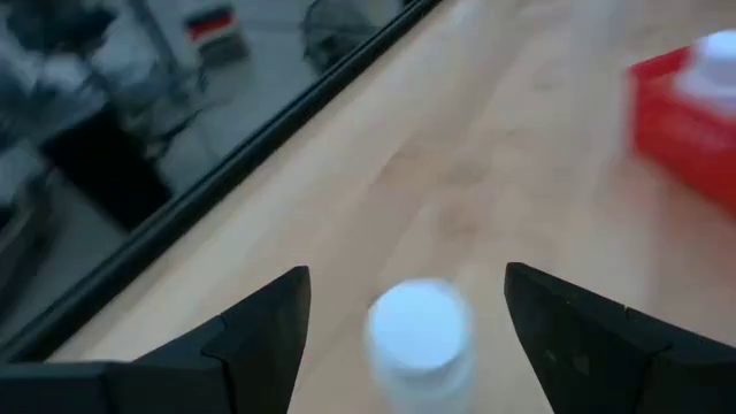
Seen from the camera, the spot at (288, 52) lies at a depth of 2.5m.
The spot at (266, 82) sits 2.2m from the camera.
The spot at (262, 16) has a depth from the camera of 2.8m.
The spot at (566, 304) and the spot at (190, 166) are 1.9m apart.
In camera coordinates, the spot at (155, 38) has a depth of 2.1m.
